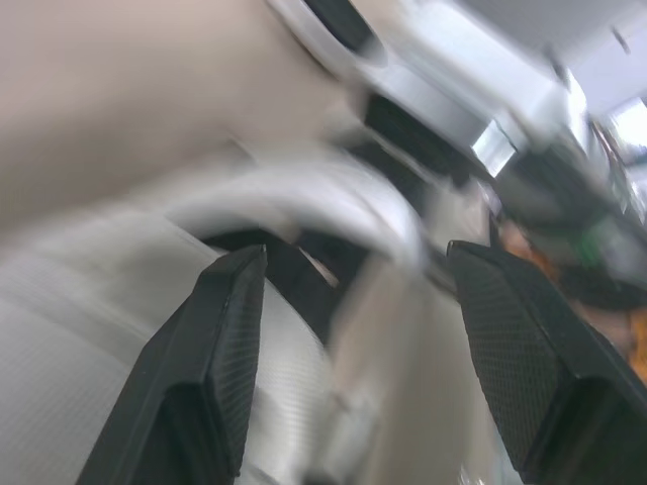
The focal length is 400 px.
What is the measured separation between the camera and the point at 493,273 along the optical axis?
0.08m

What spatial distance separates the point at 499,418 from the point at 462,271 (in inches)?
1.27

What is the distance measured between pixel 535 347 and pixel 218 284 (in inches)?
2.16

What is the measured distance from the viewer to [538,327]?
63mm

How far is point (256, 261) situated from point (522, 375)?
0.05 metres

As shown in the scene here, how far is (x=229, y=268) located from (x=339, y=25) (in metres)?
0.28

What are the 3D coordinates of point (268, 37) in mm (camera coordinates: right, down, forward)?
(-41, -139, 276)

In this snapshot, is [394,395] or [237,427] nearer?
[237,427]

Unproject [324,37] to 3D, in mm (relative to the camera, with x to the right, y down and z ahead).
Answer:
(-3, -150, 298)

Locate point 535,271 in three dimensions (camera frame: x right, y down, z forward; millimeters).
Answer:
(40, 6, 76)

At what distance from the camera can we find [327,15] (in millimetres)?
296

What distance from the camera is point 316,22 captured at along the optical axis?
29.5 centimetres

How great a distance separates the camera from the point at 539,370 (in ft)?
0.20

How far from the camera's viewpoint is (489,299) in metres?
0.08

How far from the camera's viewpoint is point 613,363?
0.06 metres

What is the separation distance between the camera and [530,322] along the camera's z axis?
6.5 cm

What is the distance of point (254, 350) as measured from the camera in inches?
3.27

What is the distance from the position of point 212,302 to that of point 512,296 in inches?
2.07
